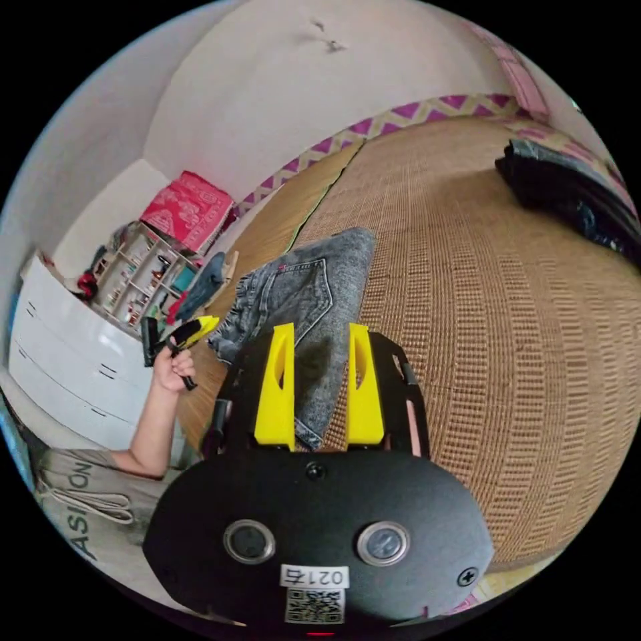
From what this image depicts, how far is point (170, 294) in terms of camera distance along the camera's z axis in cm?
262.5

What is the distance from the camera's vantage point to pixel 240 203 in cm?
284.0

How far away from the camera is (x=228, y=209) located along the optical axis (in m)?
2.72

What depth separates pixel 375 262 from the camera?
401 mm

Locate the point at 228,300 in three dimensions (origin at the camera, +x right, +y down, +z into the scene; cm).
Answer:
(-43.1, -11.9, 83.6)

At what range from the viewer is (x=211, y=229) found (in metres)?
2.62

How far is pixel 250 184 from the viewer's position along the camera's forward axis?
243.7 centimetres

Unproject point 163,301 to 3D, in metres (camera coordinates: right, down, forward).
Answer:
(-2.655, -0.404, 2.570)

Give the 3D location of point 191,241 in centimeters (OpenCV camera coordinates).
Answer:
(-205.7, -134.6, 245.2)

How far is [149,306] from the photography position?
246.2 cm

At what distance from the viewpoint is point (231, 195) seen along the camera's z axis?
2687 mm

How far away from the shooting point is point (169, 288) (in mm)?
2629

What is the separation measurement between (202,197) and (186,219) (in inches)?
19.26
